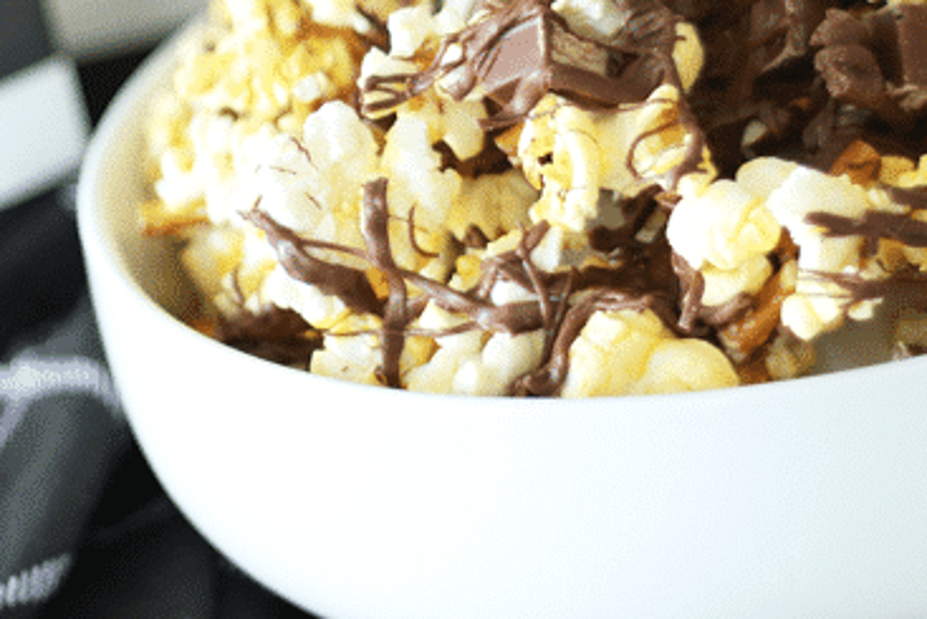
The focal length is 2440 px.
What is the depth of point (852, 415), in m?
0.28
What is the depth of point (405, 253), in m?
0.30
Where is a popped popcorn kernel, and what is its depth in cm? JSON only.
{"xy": [640, 360], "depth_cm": 29.0}
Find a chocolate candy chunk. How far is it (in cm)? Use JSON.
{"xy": [564, 51], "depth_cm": 30.0}
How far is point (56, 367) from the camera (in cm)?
38.9
